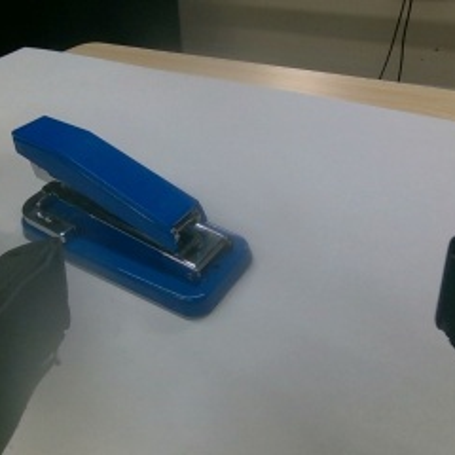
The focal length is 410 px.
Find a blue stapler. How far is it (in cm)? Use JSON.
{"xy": [139, 236], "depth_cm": 19.4}
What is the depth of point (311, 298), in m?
0.18
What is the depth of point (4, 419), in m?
0.07
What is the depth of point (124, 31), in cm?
107.9
